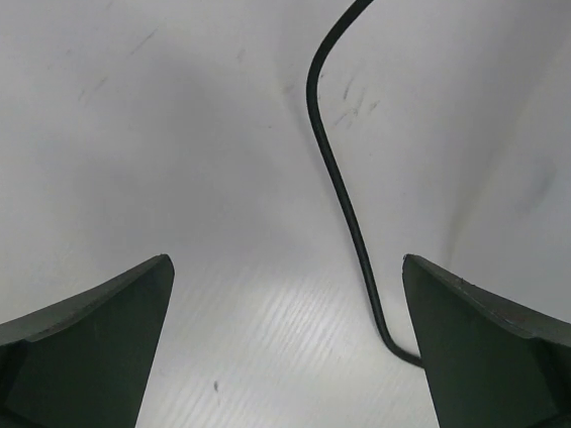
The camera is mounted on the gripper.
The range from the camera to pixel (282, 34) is 10.2 in.
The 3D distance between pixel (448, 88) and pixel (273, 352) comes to 8.6 in.
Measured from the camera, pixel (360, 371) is 10.5 in away.
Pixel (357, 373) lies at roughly 10.4 in from the camera.
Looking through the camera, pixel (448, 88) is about 10.9 in away.
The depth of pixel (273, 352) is 10.1 in.
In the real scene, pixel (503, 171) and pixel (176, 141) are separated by 8.9 in, point to point.
